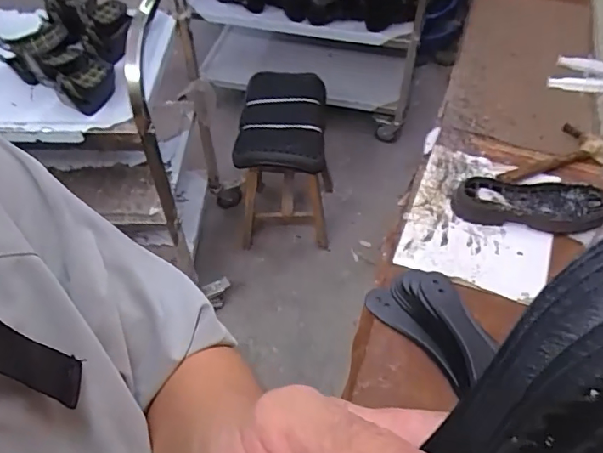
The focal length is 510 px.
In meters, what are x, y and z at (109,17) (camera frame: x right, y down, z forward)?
(-0.434, -0.472, 1.155)

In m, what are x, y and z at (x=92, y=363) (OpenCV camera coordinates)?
(-0.112, 0.073, 0.273)

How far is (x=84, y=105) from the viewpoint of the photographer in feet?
3.370

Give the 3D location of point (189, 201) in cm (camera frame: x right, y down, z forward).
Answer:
(-35.7, -8.2, 163.4)

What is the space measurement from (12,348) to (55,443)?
6.1cm

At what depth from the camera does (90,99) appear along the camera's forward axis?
41.05 inches

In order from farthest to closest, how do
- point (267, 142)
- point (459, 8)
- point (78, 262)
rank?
point (459, 8) > point (267, 142) > point (78, 262)

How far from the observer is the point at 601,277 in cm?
12.5

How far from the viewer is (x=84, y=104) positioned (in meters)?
1.027

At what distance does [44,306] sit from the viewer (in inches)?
10.08

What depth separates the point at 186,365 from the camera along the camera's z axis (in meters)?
0.336

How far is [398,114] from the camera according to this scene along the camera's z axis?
194.7 centimetres

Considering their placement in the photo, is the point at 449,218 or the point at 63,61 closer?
the point at 449,218

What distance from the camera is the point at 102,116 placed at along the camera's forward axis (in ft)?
3.361

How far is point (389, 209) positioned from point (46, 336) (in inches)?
61.67

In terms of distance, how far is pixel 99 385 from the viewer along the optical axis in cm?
28.1

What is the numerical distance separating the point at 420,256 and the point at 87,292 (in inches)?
25.27

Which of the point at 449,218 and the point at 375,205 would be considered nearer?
the point at 449,218

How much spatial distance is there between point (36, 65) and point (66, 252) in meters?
0.916

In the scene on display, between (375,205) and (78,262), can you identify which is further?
(375,205)

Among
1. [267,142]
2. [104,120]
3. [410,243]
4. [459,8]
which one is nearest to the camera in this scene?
[410,243]

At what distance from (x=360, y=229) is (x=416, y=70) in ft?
3.014

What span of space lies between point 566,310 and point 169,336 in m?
0.259
